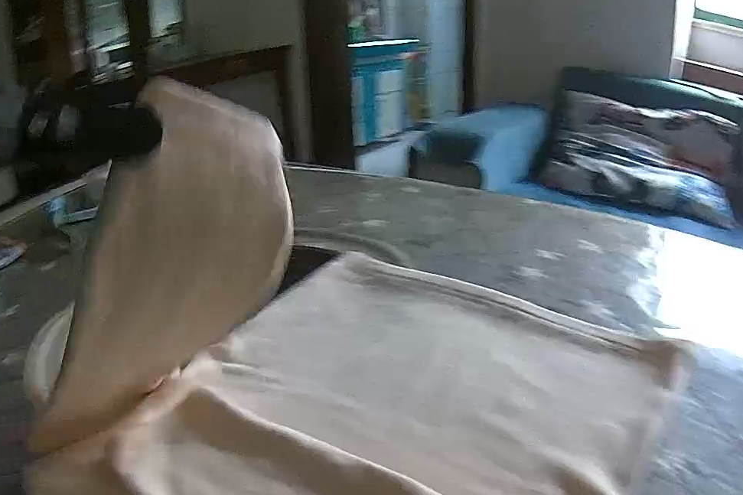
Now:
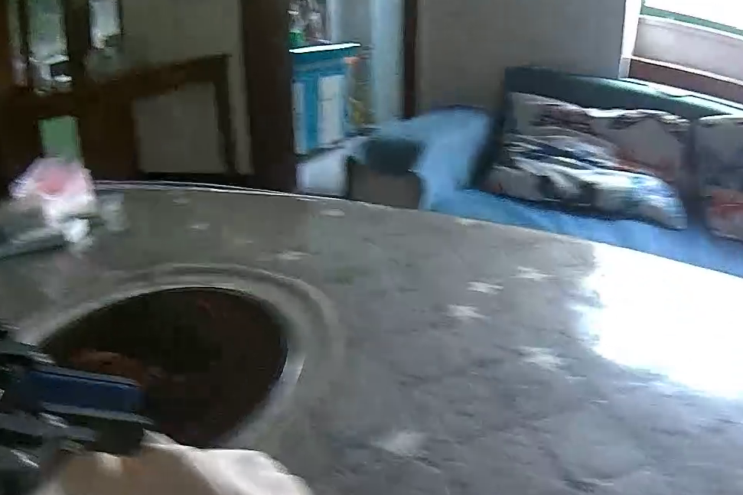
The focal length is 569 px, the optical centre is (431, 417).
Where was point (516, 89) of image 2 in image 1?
[571, 88]
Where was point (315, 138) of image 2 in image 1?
[374, 130]
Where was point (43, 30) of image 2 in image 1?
[100, 18]
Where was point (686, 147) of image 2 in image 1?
[735, 149]
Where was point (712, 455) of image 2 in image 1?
out of view
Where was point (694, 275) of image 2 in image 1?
[735, 254]
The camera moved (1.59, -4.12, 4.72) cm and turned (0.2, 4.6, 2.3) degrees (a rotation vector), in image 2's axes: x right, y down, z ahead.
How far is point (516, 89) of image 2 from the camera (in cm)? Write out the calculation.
Match in image 1: (571, 88)
Lens distortion: too large to triangulate
Estimated depth ≈ 170.2 cm
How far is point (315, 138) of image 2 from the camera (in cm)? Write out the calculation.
Match in image 1: (374, 130)
Lens distortion: too large to triangulate
Estimated depth ≈ 307.5 cm
